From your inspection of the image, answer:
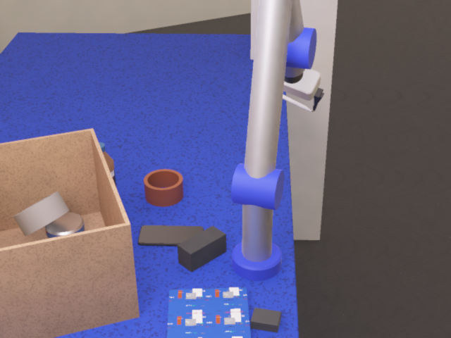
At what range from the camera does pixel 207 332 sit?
1302 millimetres

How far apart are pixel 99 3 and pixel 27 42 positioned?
7.074 ft

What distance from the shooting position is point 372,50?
451.7cm

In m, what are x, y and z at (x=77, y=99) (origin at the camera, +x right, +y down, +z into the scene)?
(-0.455, -0.214, 2.177)

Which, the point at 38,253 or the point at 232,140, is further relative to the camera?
the point at 232,140

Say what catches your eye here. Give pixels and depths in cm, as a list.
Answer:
- can (65, 225): 155.3 cm
- phone (166, 234): 157.0 cm

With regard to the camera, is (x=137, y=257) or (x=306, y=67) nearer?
(x=306, y=67)

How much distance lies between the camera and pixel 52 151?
1539 millimetres

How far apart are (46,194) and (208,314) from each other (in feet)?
1.626

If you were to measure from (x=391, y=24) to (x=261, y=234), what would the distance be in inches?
150.77

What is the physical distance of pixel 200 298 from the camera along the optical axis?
54.39 inches

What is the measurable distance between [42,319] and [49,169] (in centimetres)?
39.0

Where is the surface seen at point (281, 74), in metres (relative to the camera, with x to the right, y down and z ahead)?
(0.103, -0.175, 1.303)

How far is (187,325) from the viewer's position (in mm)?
1318

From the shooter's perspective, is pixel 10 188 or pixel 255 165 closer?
pixel 255 165

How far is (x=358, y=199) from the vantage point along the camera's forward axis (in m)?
3.074

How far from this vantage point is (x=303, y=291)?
257.0 cm

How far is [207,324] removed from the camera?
1.319 m
